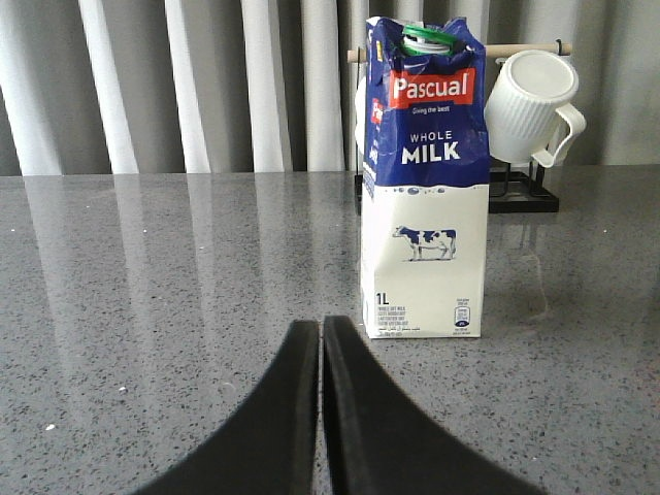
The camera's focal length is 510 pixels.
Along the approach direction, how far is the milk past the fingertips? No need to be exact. 184 millimeters.
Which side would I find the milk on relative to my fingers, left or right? Right.
